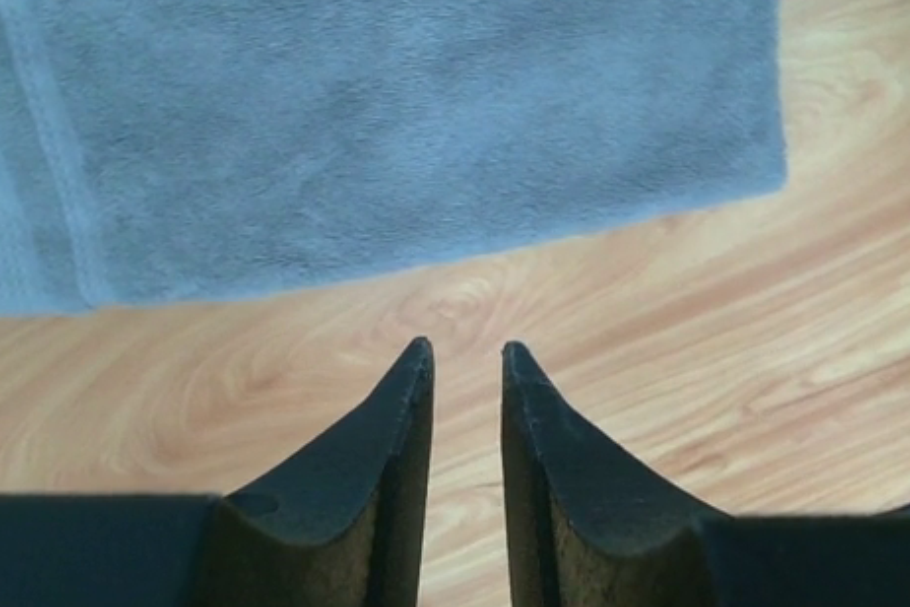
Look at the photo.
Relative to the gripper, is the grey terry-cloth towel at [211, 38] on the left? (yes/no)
yes
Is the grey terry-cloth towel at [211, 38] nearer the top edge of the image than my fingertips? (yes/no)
yes
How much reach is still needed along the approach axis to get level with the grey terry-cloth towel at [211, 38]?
~11.6 centimeters
